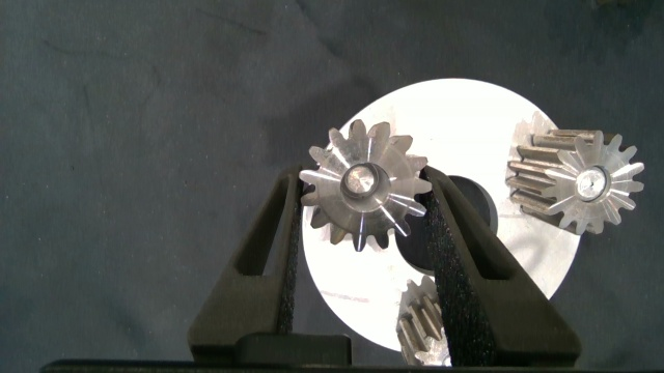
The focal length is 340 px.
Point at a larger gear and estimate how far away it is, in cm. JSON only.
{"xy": [365, 181], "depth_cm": 10.9}
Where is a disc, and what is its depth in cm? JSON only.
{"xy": [467, 118], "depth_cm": 15.6}
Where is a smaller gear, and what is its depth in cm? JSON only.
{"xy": [420, 332], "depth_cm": 15.3}
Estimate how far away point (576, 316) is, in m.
0.188
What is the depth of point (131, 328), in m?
0.172
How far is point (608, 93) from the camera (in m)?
0.166
